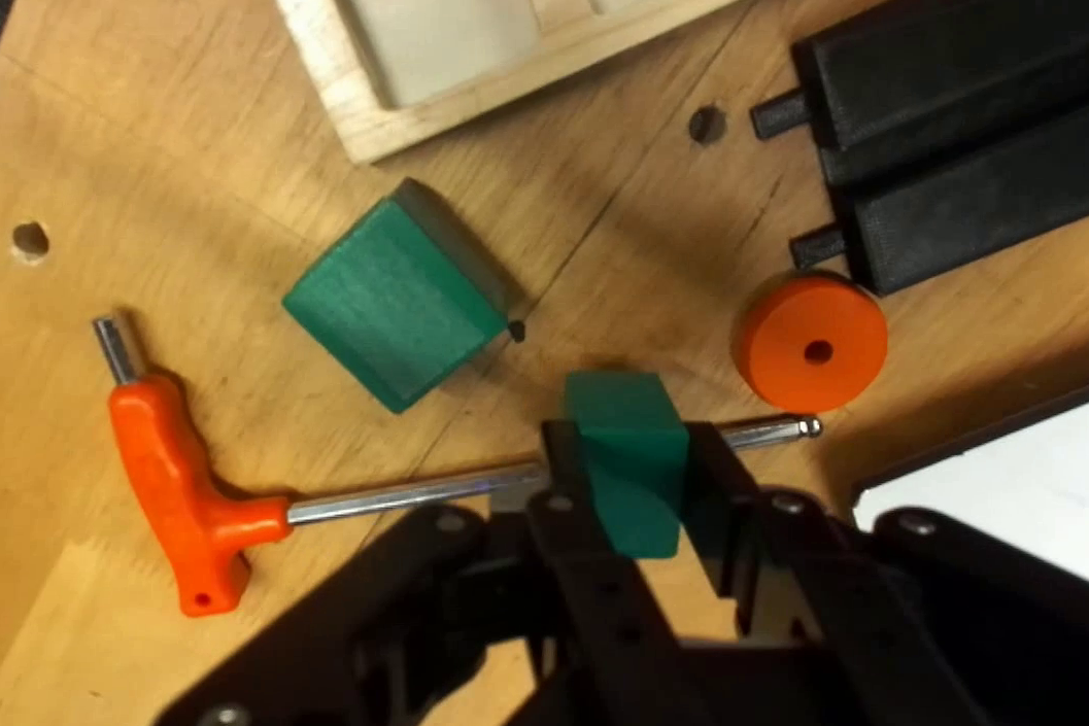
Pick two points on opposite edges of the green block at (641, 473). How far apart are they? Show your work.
Real size ≈ 4.9 cm
Opposite edges: (609, 371), (668, 558)
Apparent size = √((668 - 609)² + (558 - 371)²) = 196 px
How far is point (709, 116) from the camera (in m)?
0.182
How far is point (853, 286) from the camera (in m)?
0.192
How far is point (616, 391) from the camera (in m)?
0.184
